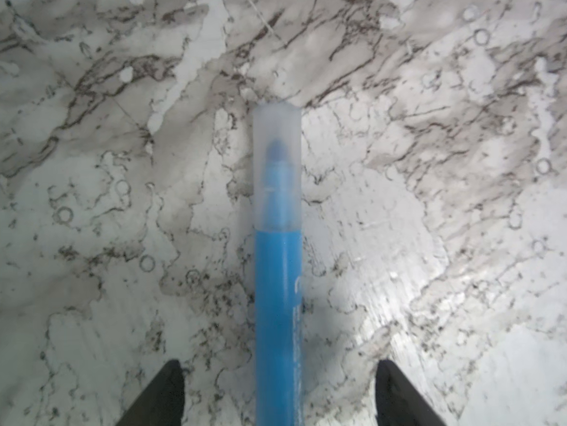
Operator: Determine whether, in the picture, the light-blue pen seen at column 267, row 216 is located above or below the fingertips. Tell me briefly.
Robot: In the picture, the light-blue pen seen at column 267, row 216 is above the fingertips.
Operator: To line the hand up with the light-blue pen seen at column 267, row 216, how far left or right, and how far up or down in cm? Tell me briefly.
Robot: Adjust 0.3 centimetres left and 3.7 centimetres up.
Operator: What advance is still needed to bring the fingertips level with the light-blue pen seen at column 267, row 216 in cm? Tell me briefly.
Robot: Something like 2.3 centimetres.
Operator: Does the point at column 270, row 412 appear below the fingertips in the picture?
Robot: Yes.
